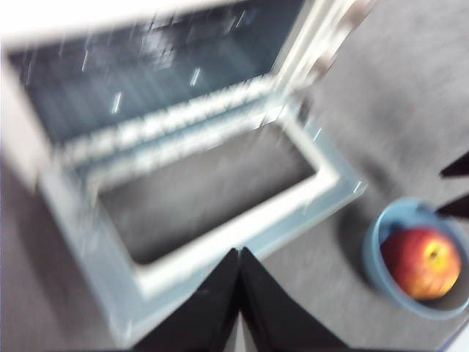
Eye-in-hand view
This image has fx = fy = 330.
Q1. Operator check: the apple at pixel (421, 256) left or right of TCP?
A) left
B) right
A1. B

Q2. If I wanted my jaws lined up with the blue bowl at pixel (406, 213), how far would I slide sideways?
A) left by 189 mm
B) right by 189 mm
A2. B

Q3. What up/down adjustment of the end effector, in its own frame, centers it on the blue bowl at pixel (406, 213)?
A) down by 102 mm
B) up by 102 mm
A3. A

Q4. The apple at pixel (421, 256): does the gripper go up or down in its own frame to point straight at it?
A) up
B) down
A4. B

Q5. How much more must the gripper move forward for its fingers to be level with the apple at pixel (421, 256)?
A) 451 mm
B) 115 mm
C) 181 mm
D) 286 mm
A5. C

